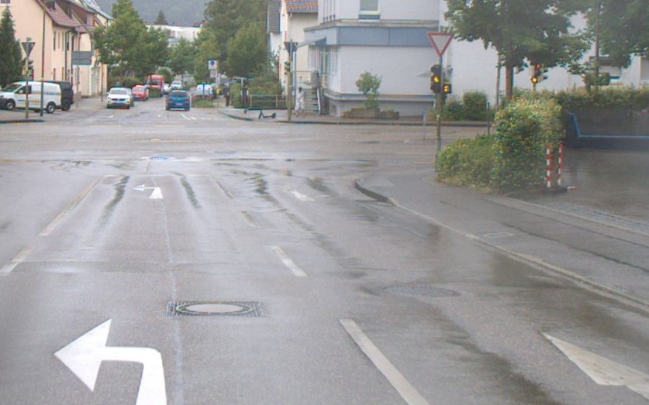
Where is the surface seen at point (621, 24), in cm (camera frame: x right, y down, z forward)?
(897, -518, 3888)

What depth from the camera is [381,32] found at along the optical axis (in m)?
68.5

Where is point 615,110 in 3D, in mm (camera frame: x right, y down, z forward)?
(7948, -2442, 35265)

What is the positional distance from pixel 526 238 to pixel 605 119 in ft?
63.7

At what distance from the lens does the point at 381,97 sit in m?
69.2

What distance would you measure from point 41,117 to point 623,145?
131ft

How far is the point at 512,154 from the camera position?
2437 centimetres

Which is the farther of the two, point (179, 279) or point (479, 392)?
point (179, 279)

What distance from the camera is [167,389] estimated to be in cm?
698

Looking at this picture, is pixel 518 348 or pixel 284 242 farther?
pixel 284 242

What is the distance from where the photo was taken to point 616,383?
25.8ft

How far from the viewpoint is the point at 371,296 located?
1119 cm

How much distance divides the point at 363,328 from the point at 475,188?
16212 millimetres

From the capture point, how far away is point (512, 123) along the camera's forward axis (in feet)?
79.9

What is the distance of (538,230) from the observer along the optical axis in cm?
1779

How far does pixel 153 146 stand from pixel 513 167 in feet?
82.1

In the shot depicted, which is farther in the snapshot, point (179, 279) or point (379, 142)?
point (379, 142)

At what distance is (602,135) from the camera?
31738 mm

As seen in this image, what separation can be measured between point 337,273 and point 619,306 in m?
2.77

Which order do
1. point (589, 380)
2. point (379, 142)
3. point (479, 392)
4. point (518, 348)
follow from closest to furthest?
point (479, 392) < point (589, 380) < point (518, 348) < point (379, 142)

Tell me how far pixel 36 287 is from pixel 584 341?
472cm

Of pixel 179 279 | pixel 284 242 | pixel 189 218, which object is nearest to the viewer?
pixel 179 279

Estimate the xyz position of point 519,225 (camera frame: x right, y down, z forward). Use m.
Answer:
(2.78, 0.30, 18.44)
